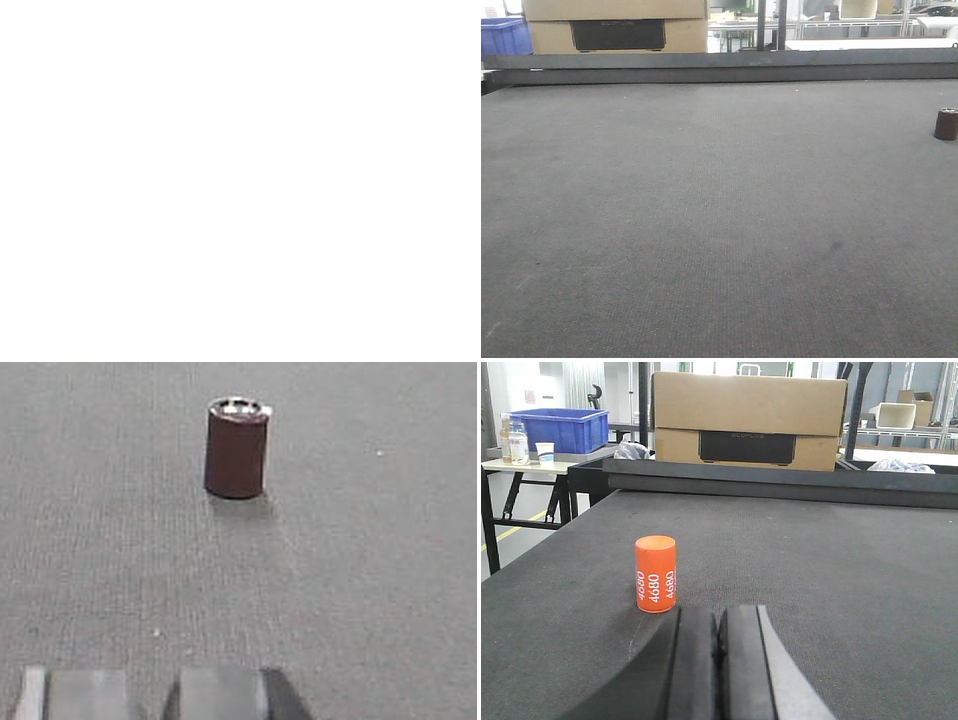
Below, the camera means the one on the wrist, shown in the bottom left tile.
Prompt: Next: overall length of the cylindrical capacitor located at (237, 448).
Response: It comes to about 4.8 cm.

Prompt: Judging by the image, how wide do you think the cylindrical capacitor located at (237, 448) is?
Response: 2.7 cm

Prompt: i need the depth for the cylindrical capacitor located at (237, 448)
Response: Close to 46.7 cm.

